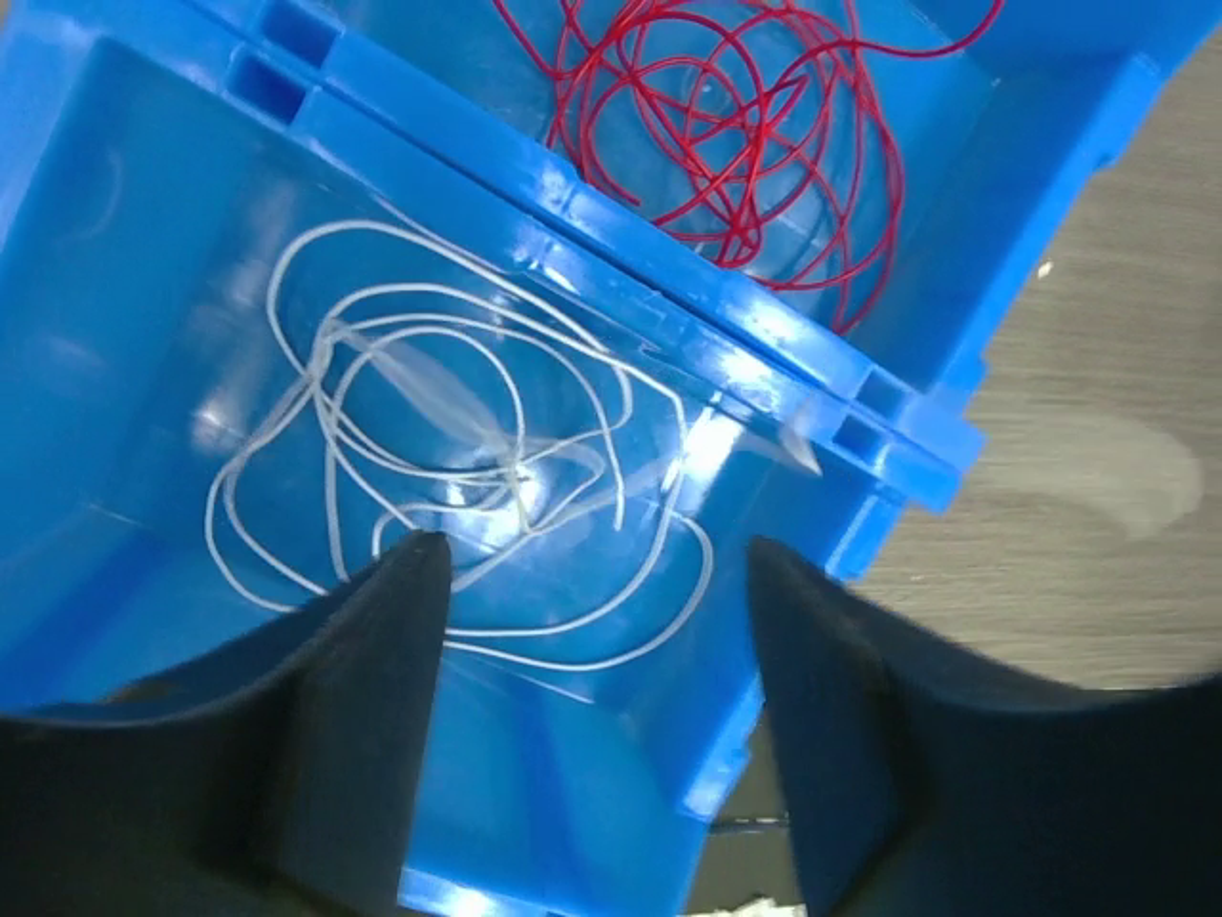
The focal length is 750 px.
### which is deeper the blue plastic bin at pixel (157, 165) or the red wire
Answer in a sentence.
For the blue plastic bin at pixel (157, 165) versus the red wire, the deeper object is the red wire.

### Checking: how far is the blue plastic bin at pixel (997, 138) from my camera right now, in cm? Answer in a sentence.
From the lens, the blue plastic bin at pixel (997, 138) is about 25.5 cm away.

